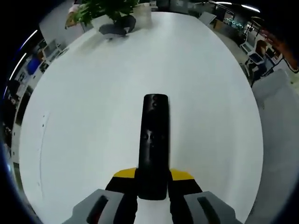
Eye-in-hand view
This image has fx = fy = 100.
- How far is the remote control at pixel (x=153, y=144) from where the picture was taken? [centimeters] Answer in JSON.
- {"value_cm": 11.7}
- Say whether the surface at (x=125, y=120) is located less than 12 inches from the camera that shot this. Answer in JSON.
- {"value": true}
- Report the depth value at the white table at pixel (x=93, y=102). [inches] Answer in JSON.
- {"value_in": 6.7}
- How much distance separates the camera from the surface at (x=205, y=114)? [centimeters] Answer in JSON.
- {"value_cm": 15.5}
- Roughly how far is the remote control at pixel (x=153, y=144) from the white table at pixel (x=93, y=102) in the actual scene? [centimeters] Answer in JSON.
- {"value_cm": 14.6}
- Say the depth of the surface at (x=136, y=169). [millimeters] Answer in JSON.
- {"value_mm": 98}
